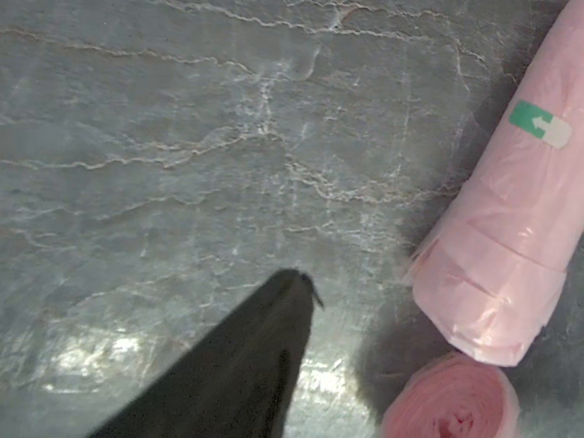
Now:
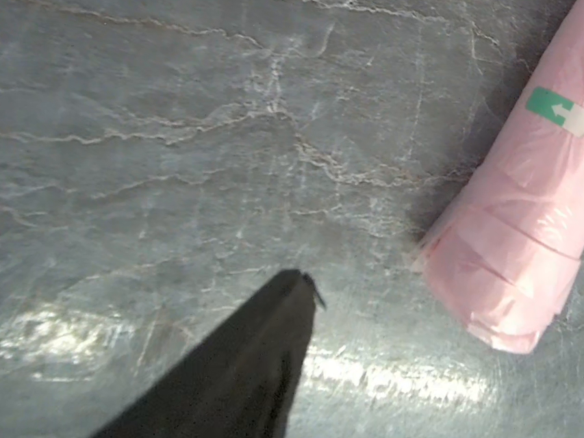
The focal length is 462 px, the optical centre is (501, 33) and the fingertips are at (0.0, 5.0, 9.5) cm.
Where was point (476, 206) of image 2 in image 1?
[460, 220]
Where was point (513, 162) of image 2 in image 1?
[495, 175]
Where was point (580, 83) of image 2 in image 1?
[560, 95]
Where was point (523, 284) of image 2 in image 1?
[505, 296]
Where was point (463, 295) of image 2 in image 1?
[446, 309]
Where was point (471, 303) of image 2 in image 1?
[454, 316]
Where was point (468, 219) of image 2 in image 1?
[453, 233]
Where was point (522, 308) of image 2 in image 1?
[505, 321]
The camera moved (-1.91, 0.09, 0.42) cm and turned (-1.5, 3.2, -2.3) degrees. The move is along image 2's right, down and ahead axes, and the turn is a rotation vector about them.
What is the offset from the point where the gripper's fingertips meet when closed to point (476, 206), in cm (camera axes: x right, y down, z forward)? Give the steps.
Same point in image 1: (460, 220)
Lens distortion: small
Without the rotation = (460, 220) rotated by (1.5, -3.2, 2.3) degrees = (427, 205)
Disparity in x = 427 - 476 = -49 px
Pixels from centre = 427 - 501 = -74 px
Depth = (focal length * move right - pixels from centre * move ahead) / disparity = (462 * (-1.91) - (-74) * 0.42) / (-49) = (-882.42 - (-31.08)) / (-49) = -851.34 / (-49) = 17.4 cm
Right of the camera ≈ -1.0 cm
Down from the camera ≈ 6.1 cm
From the fingertips = (right, down, depth) - fingertips = (-1.0, 6.1, 17.4) - (0.0, 5.0, 9.5) = (-1.0, 1.1, 7.9) cm
Is that point where the fingertips would close? no
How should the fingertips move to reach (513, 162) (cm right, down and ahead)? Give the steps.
Same point in image 1: (495, 175)
Lens distortion: small
Without the rotation = (495, 175) rotated by (1.5, -3.2, 2.3) degrees = (464, 161)
Disparity in x = 464 - 513 = -49 px
Pixels from centre = 464 - 501 = -37 px
Depth = (focal length * move right - pixels from centre * move ahead) / disparity = (462 * (-1.91) - (-37) * 0.42) / (-49) = (-882.42 - (-15.54)) / (-49) = -866.88 / (-49) = 17.7 cm
Right of the camera ≈ 0.5 cm
Down from the camera ≈ 4.6 cm
From the fingertips = (right, down, depth) - fingertips = (0.5, 4.6, 17.7) - (0.0, 5.0, 9.5) = (0.5, -0.4, 8.2) cm
Is that point where the fingertips would close? no
